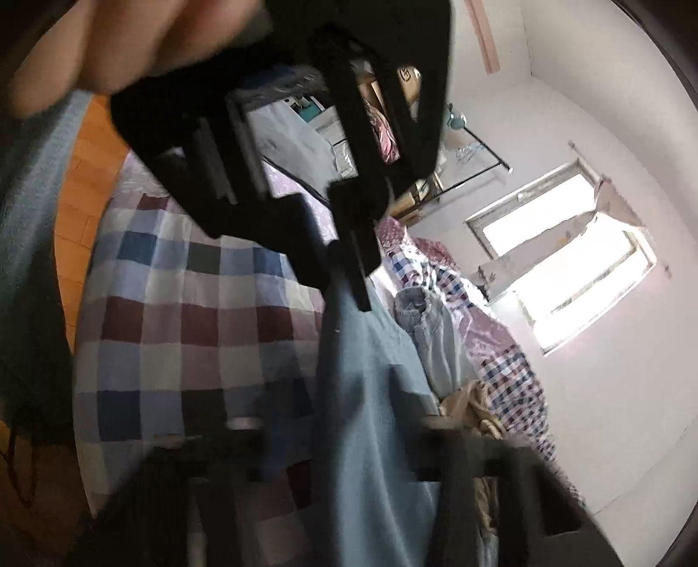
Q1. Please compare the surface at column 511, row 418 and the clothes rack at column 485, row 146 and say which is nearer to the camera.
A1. The surface at column 511, row 418.

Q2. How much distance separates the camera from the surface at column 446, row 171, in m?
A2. Approximately 1.592 metres.

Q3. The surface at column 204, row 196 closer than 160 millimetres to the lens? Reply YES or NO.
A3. YES.

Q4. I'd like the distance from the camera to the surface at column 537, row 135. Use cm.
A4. Approximately 132.8 centimetres.

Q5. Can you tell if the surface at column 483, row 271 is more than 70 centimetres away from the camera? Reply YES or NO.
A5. YES.

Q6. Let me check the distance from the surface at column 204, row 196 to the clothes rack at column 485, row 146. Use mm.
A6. Approximately 1873 millimetres.

